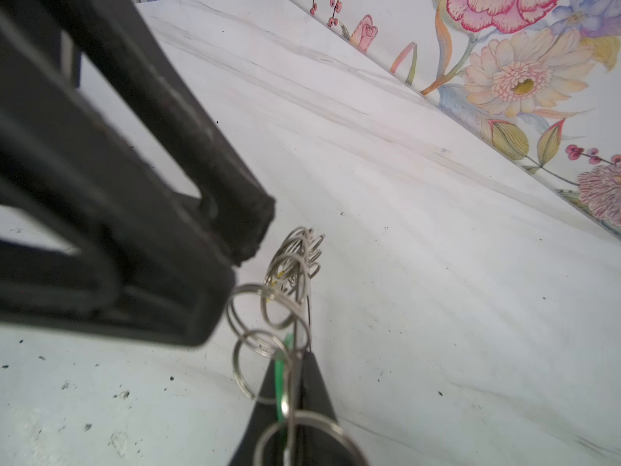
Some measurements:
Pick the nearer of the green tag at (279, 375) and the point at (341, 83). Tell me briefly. Looks like the green tag at (279, 375).
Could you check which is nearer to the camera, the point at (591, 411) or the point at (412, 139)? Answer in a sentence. The point at (591, 411) is closer to the camera.
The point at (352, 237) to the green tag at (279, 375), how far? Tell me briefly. 204 mm or so.
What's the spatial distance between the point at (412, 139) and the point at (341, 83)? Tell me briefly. approx 141 mm
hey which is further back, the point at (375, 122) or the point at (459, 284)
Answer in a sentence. The point at (375, 122) is further.
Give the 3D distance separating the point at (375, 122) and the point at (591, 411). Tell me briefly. ~349 mm
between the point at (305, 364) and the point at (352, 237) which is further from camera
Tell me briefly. the point at (352, 237)
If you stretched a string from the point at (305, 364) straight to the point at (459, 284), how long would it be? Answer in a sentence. It comes to 241 mm.
